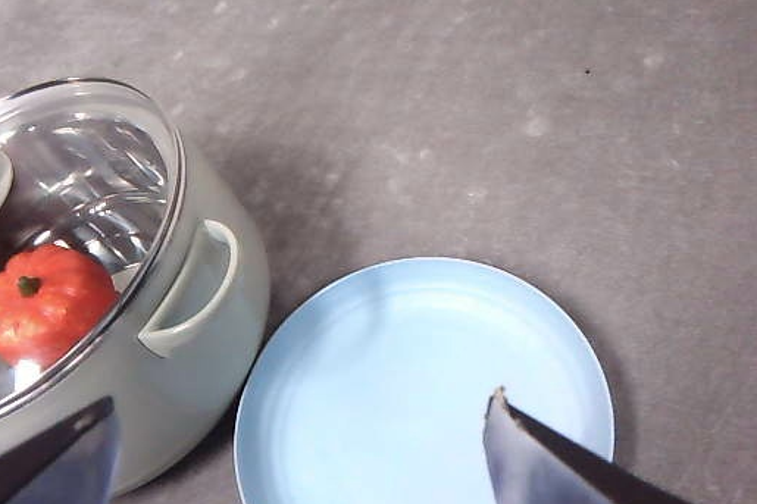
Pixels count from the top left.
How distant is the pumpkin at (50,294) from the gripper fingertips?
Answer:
The distance separating the pumpkin at (50,294) from the fingertips is 0.283m.
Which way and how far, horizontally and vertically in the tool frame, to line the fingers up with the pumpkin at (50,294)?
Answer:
In the tool frame, pointing the fingers straight at the pumpkin at (50,294) calls for a shift of 0.143m to the left and 0.069m down.
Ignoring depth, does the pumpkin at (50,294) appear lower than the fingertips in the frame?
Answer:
No.
